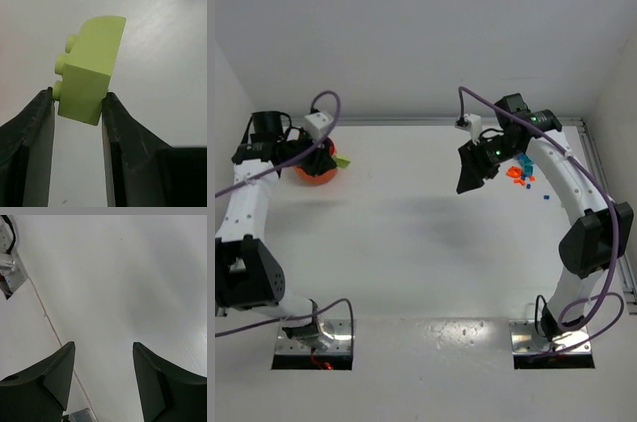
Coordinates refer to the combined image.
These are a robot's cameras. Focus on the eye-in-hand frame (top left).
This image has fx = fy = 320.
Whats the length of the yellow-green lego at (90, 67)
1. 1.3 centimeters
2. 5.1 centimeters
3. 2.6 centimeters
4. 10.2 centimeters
2.

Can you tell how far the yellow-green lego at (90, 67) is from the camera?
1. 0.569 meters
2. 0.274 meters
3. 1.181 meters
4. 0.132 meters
4.

